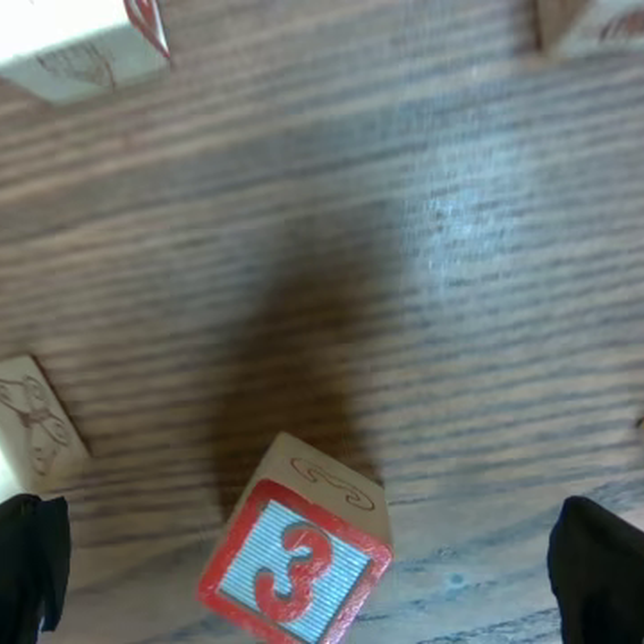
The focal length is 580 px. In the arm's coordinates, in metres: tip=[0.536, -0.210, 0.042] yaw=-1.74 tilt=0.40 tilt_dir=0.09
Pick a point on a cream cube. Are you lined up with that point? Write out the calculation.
Cream cube: pixel (72, 47)
Where the gripper would land: (289, 501)
Offset right in the picture ≈ -0.043 m
Offset up in the picture ≈ 0.086 m
Picture right, in the arm's axes = (cos(yaw), sin(yaw)) = (cos(-1.74), sin(-1.74)) = (-0.168, -0.986)
Picture up, in the arm's axes = (-sin(yaw), cos(yaw)) = (0.986, -0.168)
Move = offset right × picture right + offset up × picture up = -0.043 × (-0.168, -0.986) + 0.086 × (0.986, -0.168) = (0.092, 0.028) m
Target = tip + move = (0.536, -0.210) + (0.092, 0.028) = (0.628, -0.182) m
Length of the move = √(0.092² + 0.028²) = 0.096 m
Lined up (within 0.02 m)? 0.096 ≥ 0.02, so no
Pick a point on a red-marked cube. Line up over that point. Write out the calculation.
Red-marked cube: pixel (303, 557)
Where the gripper would land: (289, 501)
Offset right in the picture ≈ 0.003 m
Offset up in the picture ≈ -0.011 m
Picture right, in the arm's axes = (cos(yaw), sin(yaw)) = (cos(-1.74), sin(-1.74)) = (-0.168, -0.986)
Picture up, in the arm's axes = (-sin(yaw), cos(yaw)) = (0.986, -0.168)
Move = offset right × picture right + offset up × picture up = 0.003 × (-0.168, -0.986) + (-0.011) × (0.986, -0.168) = (-0.011, -0.001) m
Target = tip + move = (0.536, -0.210) + (-0.011, -0.001) = (0.525, -0.211) m
Length of the move = √((-0.011)² + (-0.001)²) = 0.011 m
Lined up before the move (within 0.02 m)? 0.011 < 0.02, so yes
